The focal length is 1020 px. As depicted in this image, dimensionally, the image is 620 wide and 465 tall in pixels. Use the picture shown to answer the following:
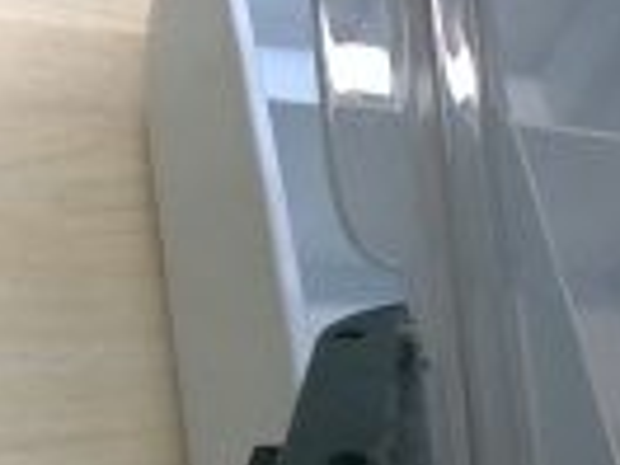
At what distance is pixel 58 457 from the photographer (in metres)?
0.198

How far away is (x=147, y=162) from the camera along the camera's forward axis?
9.60 inches

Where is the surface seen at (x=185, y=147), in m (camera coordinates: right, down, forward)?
(-0.023, -0.016, 0.200)

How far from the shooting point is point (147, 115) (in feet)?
0.760

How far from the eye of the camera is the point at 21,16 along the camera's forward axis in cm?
25.5

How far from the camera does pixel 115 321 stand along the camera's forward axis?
0.218m

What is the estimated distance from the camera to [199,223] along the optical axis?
0.189m

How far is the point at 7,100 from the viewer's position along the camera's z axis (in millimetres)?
240

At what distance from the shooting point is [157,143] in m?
0.225

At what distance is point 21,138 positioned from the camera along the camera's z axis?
235mm
